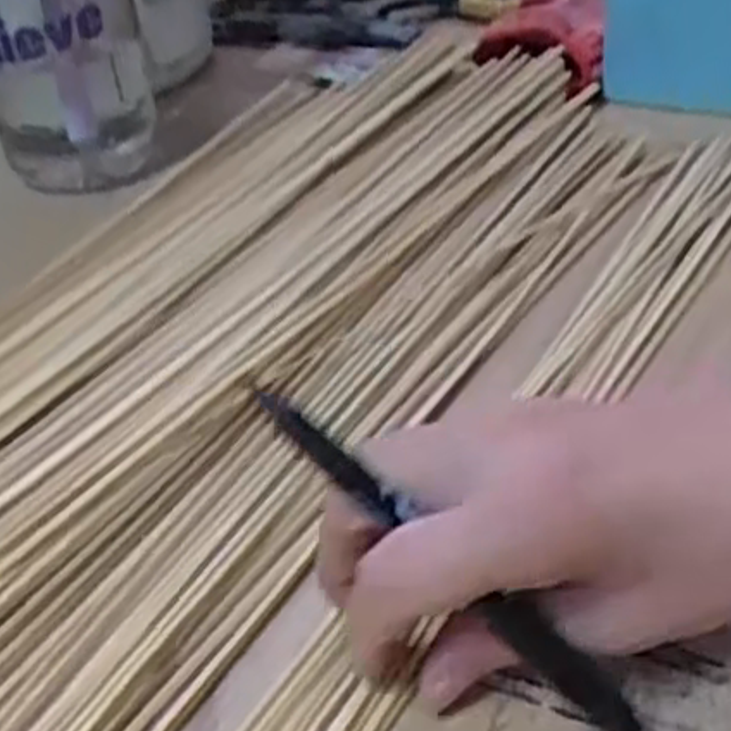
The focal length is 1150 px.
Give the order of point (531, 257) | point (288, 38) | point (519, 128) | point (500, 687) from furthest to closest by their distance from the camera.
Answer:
point (288, 38), point (519, 128), point (531, 257), point (500, 687)

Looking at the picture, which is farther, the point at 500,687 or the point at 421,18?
the point at 421,18

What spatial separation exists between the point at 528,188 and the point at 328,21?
0.283m

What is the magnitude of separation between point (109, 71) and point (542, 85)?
22.1 centimetres

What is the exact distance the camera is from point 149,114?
61.2cm

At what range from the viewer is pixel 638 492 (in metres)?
0.272

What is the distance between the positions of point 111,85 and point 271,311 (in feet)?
0.752

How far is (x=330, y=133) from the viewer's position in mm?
552

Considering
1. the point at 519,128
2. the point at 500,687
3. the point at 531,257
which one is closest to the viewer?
the point at 500,687

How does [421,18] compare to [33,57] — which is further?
[421,18]

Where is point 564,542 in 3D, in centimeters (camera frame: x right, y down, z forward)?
(4.7, 4.2, 27.2)

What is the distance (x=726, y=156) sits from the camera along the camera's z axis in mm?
555

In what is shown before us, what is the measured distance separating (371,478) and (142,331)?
6.10 inches

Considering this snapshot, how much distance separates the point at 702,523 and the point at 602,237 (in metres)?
0.254

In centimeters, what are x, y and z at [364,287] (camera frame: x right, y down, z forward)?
(0.0, -3.1, 45.4)

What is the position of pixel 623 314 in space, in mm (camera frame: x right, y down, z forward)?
(103, -20, 454)

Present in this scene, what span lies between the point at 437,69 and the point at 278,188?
0.476 feet

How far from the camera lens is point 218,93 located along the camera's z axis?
72.4cm

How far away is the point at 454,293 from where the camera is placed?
46.5cm

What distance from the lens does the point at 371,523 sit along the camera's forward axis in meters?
0.297

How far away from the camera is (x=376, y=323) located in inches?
17.34

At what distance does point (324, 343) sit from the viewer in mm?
418

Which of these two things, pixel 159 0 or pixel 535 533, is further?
pixel 159 0
